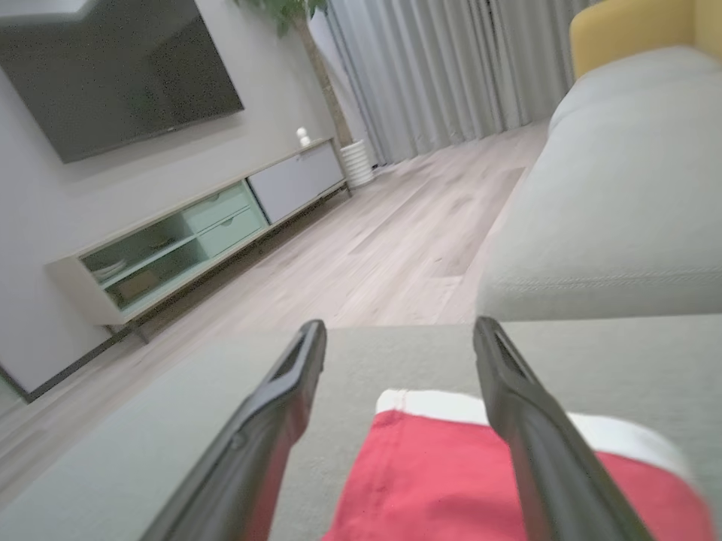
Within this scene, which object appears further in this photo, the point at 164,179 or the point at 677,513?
the point at 164,179

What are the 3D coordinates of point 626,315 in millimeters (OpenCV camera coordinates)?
(293, 48, 379)

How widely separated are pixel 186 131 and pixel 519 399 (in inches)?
109.98

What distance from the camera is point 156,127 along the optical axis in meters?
2.236

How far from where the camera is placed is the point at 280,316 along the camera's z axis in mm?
1535

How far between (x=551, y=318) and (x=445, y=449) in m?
0.328

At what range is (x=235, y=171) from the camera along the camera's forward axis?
2.718m

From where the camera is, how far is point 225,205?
224.7 centimetres

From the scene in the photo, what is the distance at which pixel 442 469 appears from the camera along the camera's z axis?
15.5 cm

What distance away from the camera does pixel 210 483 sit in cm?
6.0

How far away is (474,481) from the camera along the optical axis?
14.3 cm

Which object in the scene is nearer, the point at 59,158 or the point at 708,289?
the point at 708,289

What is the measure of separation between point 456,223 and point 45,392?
2.097 meters

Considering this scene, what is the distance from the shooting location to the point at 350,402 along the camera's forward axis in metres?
0.306

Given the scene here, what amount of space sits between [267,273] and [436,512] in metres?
2.095

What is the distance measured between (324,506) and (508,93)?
3.656 m

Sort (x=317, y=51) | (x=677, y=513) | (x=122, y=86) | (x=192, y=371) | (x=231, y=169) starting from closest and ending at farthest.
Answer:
(x=677, y=513)
(x=192, y=371)
(x=122, y=86)
(x=231, y=169)
(x=317, y=51)

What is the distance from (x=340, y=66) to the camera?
3.812 m

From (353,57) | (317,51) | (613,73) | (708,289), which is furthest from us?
(353,57)

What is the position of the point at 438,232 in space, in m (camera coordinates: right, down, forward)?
(0.357, -0.175, 1.707)

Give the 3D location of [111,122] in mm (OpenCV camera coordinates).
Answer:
(-1284, -764, 2053)

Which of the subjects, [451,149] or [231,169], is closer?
[231,169]

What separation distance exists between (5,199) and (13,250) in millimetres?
229
